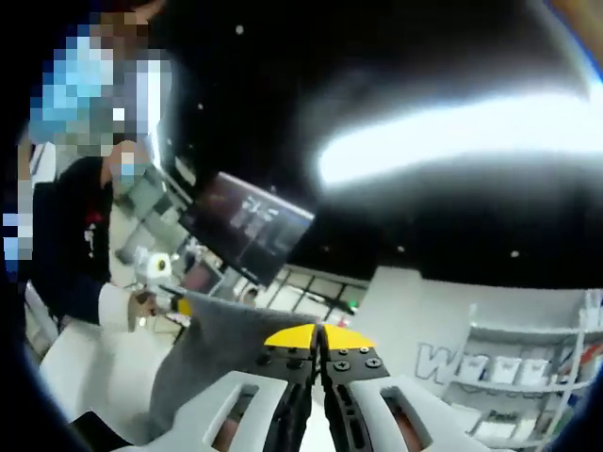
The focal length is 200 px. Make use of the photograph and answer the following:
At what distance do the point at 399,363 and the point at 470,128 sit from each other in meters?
2.656

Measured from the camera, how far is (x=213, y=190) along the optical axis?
2.996ft

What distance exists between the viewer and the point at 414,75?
1.059 m

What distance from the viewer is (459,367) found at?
4.056ft

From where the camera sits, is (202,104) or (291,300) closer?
(202,104)

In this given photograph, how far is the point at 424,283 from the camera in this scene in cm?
265.6

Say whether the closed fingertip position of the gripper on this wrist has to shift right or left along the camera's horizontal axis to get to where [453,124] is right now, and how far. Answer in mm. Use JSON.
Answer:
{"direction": "right", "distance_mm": 943}

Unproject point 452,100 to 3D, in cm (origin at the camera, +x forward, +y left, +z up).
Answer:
(103.4, -110.3, 107.2)

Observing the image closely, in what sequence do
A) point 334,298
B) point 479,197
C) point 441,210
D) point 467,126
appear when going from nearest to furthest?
point 467,126 → point 479,197 → point 441,210 → point 334,298

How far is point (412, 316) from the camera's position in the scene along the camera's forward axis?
2.404m

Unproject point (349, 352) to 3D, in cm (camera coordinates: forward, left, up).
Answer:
(8.1, -1.6, -5.5)

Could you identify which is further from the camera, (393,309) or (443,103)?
(393,309)

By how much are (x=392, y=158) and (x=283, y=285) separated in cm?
475.2

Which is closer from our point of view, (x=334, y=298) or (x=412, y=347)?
(x=412, y=347)

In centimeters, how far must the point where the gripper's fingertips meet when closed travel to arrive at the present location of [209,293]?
67.7

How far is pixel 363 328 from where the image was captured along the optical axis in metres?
2.640

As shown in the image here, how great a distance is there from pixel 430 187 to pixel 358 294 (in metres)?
2.808

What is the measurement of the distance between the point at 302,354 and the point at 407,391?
48 mm

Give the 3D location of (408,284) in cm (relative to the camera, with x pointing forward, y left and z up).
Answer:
(274.3, -142.7, -76.3)

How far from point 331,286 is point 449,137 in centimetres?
399.4

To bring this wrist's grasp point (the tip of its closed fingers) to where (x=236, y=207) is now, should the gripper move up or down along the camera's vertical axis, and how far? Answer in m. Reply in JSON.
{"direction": "up", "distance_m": 0.177}

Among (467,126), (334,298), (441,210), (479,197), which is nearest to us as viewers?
(467,126)

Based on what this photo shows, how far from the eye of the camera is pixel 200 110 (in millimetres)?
2348

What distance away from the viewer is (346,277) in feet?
14.174

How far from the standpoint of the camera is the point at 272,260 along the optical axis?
72.9 centimetres

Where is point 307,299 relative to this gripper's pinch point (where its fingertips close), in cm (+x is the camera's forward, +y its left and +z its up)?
(451.2, 16.9, -151.3)

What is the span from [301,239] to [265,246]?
14.5 centimetres
